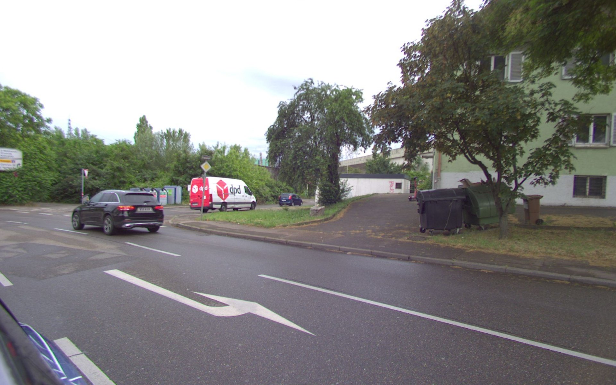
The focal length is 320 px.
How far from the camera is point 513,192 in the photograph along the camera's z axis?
8676 mm

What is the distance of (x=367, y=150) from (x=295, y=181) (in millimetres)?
5025

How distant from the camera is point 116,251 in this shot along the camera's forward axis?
8.53 metres

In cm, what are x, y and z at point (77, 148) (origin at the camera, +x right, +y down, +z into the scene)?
(-2870, -536, 4068)

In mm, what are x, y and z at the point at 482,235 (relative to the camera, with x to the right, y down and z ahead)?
(5312, 1253, 9476)

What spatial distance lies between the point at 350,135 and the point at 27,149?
118 ft

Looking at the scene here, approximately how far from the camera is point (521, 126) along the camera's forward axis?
8.26m

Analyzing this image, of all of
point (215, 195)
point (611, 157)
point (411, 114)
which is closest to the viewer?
point (411, 114)

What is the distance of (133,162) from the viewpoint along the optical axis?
132 feet

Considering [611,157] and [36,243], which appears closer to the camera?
[36,243]

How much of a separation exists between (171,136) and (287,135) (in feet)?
97.0

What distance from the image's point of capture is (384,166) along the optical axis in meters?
46.1

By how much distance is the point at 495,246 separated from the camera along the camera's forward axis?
8301mm

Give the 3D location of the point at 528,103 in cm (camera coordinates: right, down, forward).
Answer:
(454, -172, 644)

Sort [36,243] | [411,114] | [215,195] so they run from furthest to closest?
1. [215,195]
2. [36,243]
3. [411,114]

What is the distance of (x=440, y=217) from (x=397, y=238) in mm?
1457

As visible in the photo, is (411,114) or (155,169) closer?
(411,114)

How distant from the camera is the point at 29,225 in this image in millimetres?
14893

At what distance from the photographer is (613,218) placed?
1056 cm

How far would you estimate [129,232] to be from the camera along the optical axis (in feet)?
35.5

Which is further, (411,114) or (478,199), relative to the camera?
(478,199)

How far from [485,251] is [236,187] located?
20.3 metres

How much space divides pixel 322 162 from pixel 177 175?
88.5 ft
